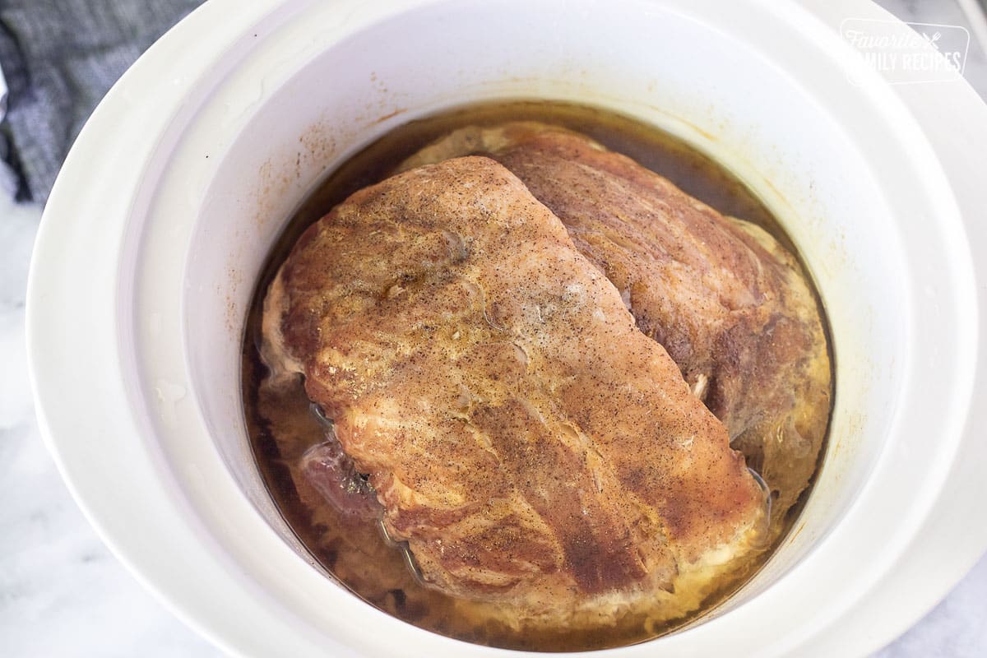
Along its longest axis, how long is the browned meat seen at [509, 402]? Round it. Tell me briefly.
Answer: It's 0.17m long.
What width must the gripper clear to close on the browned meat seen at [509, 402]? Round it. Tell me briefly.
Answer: Just about 0.10m.
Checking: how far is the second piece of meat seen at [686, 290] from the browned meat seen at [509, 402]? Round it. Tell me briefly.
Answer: That's roughly 0.07m.
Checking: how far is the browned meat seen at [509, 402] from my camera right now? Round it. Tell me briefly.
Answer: Approximately 0.33m.
